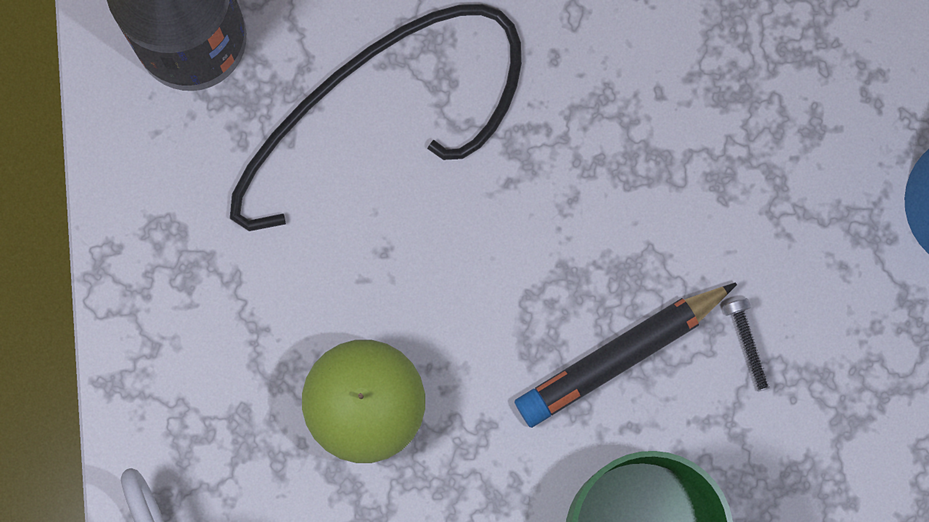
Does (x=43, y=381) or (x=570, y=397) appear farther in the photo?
(x=43, y=381)

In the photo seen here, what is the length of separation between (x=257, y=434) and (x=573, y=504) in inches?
7.39

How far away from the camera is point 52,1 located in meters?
2.143

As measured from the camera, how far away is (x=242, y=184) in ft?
4.333

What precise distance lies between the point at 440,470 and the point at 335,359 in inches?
3.83

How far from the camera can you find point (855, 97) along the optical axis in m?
1.335

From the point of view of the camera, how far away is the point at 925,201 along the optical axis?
4.175ft

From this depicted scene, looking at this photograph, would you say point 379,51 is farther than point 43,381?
No

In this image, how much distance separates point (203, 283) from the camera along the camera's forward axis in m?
1.320

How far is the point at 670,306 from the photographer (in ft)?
4.281

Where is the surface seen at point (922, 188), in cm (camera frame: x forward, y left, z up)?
(127.6, -25.3, 4.0)

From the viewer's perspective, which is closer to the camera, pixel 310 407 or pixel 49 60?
pixel 310 407

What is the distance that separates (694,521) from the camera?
1.297 metres

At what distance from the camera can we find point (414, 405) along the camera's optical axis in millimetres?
1260

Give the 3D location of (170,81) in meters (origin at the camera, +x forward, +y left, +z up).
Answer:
(1.315, 0.167, 0.102)

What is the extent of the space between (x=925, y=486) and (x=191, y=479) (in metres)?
0.415

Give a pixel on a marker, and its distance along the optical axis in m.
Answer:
(618, 356), 1.296 m

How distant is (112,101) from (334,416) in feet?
0.777
